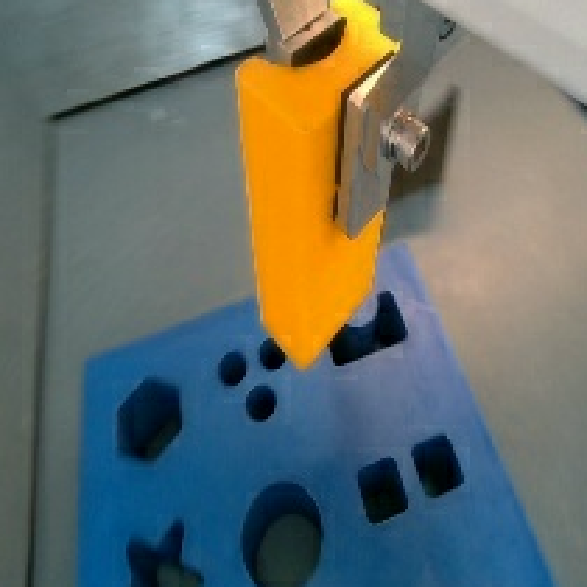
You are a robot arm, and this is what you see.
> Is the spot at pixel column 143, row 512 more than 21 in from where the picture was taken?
No.
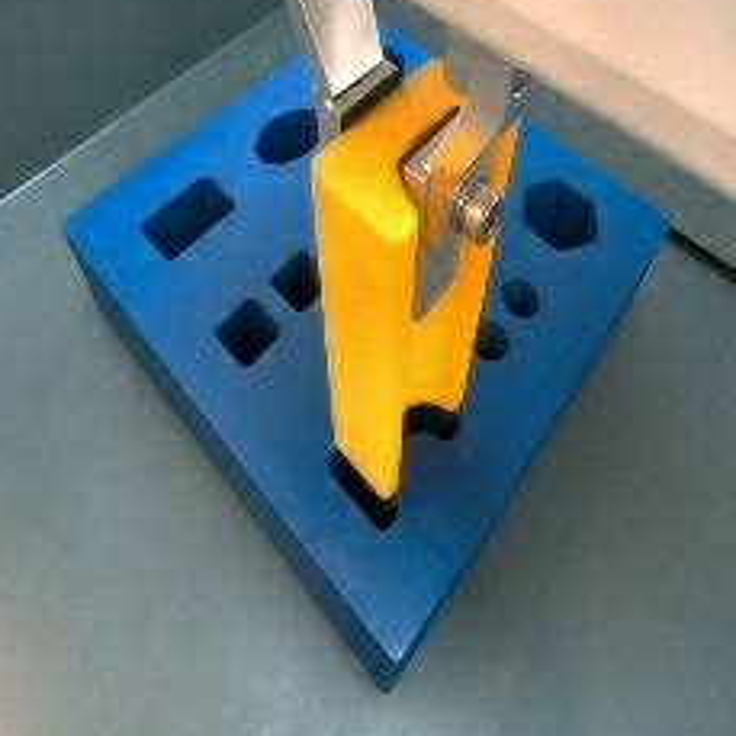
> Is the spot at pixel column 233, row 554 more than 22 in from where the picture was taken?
No.
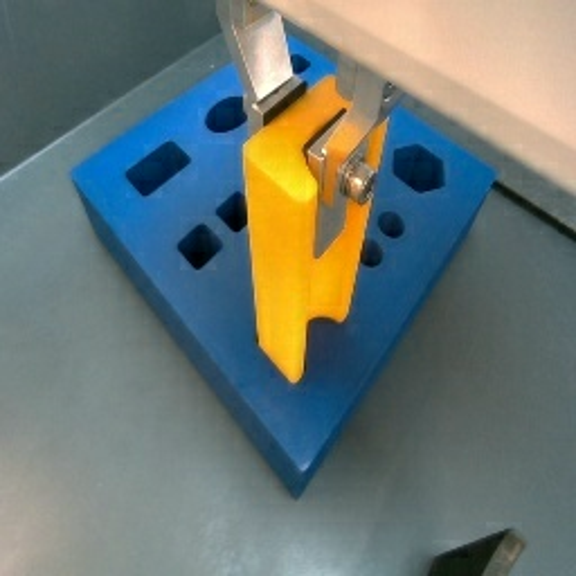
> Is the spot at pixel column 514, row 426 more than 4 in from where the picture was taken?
Yes.
